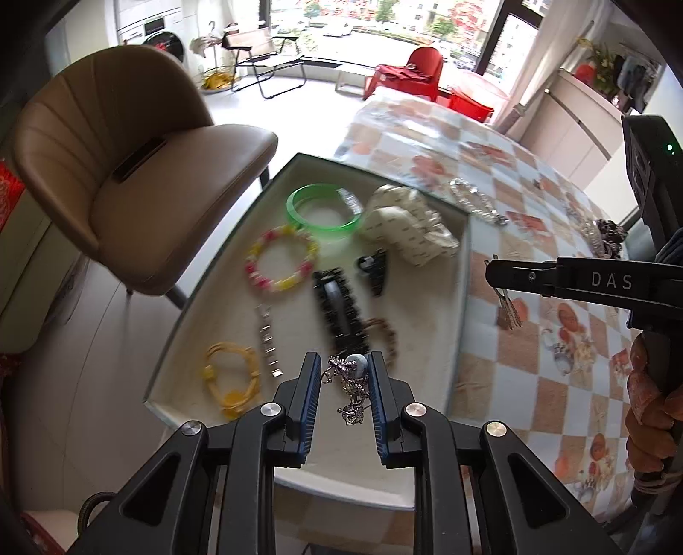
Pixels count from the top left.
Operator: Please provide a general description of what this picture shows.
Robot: A black gripper holds a piece of jewellery above a pale tray of bracelets and hair accessories, beside a brown chair and a table with a checked cloth.
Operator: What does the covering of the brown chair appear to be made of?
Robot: Leather or imitation leather
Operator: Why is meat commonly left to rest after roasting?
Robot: Resting allows the juices to redistribute, so that the meat remains moist when it is carved.
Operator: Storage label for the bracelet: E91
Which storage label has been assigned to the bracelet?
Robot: The bracelet has been assigned the storage label E91.
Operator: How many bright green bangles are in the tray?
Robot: One bangle
Operator: Which object, the white scrunchie near [406, 226] or the spot at pixel [403, 441], has more distance to the camera?
Robot: The white scrunchie near [406, 226].
Operator: Along the viewing direction, how far away is the brown chair near [141, 170]? A rough figure will do.
Robot: 442 millimeters.
